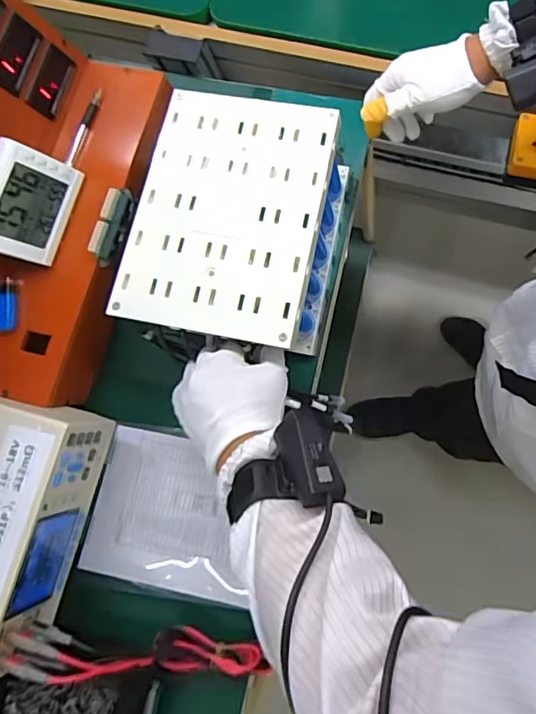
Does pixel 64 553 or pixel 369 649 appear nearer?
pixel 369 649

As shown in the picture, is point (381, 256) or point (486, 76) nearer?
point (486, 76)

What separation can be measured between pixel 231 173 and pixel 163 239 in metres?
0.091

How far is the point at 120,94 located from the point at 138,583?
0.554 m

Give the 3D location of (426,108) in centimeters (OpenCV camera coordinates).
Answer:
(14.6, -23.0, 41.3)

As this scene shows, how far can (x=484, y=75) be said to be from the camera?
1.270ft

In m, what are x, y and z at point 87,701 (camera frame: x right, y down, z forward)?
(-0.174, 0.336, 0.659)

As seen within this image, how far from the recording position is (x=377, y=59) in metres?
0.573

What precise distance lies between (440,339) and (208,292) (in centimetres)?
101.6

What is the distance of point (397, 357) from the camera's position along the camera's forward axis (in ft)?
4.477

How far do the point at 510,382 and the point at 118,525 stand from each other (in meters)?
0.466

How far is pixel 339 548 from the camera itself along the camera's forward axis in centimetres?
35.1

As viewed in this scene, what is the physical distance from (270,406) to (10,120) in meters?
0.414

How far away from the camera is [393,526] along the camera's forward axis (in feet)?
4.205

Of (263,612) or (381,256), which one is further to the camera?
(381,256)

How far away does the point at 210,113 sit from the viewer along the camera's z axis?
482 millimetres

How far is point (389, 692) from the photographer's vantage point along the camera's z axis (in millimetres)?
296

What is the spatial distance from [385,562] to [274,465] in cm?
12.1

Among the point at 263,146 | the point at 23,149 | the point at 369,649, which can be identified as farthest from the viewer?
the point at 23,149

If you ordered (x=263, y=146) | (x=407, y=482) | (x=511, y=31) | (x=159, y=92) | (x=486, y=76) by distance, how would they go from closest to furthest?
(x=511, y=31), (x=486, y=76), (x=263, y=146), (x=159, y=92), (x=407, y=482)

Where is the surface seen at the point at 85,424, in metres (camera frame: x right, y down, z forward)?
(-0.174, 0.056, 0.569)

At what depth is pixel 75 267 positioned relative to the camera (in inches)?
23.78

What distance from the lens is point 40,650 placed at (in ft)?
1.819
